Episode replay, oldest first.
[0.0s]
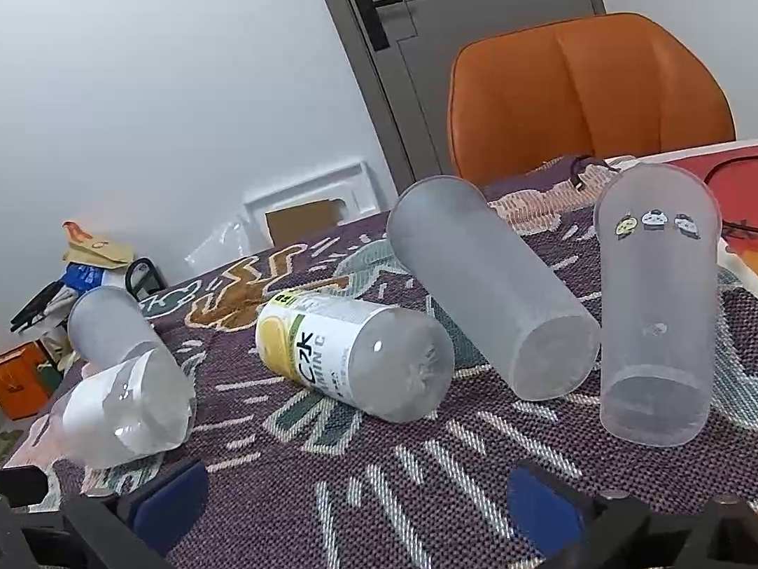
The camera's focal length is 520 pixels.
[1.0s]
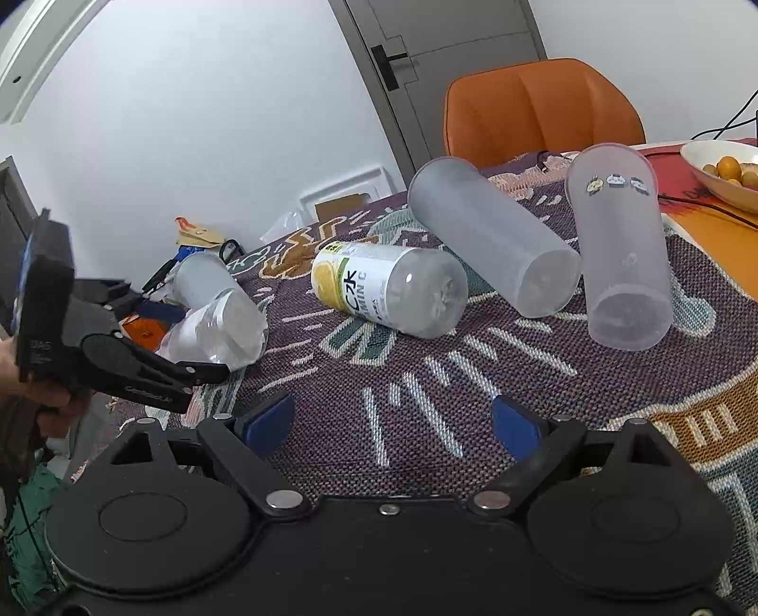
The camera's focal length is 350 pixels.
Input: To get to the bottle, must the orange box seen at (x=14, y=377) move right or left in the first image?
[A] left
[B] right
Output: [B]
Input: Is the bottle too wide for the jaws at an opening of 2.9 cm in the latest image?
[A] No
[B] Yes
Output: [B]
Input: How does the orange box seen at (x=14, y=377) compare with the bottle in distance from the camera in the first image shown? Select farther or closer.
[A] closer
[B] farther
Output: [B]
